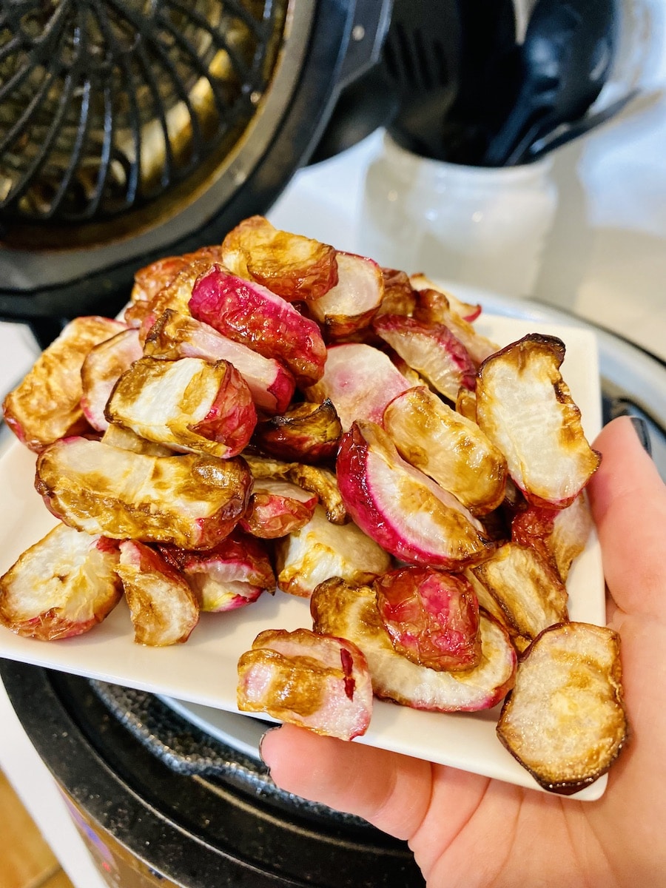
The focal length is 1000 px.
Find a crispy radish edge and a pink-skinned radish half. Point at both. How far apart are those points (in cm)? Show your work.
Crispy radish edge: at (549, 701), depth ~ 19.1 cm
Pink-skinned radish half: at (405, 673), depth ~ 19.2 cm
Offset in the image plane ~ 2.8 cm
Depth offset = 19.2 - 19.1 = 0.1 cm
Straight-line distance = sqrt(offset in the image plane**2 + depth offset**2) = sqrt(2.8**2 + 0.1**2) = 2.8 cm
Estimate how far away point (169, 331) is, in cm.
21.1
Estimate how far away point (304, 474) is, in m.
0.212
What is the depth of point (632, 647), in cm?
21.9
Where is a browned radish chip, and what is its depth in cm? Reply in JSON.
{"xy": [143, 492], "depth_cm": 20.2}
